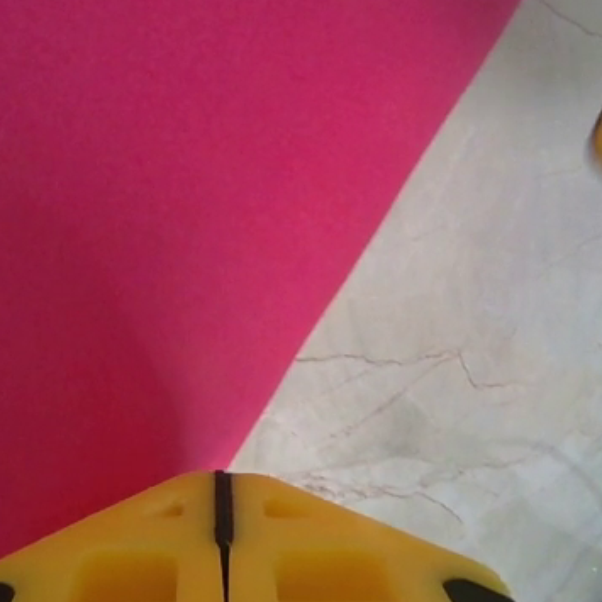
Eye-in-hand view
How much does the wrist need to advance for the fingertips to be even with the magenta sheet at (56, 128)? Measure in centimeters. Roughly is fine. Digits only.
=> 2
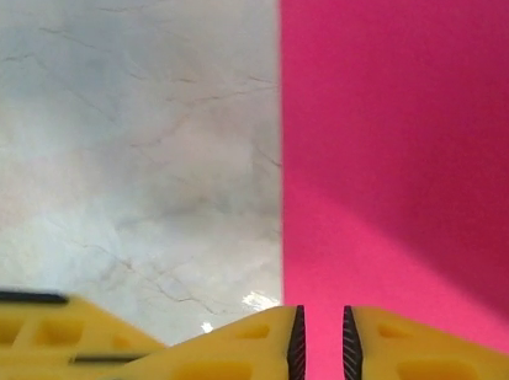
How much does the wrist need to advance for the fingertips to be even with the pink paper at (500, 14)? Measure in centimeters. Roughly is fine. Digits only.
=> 3
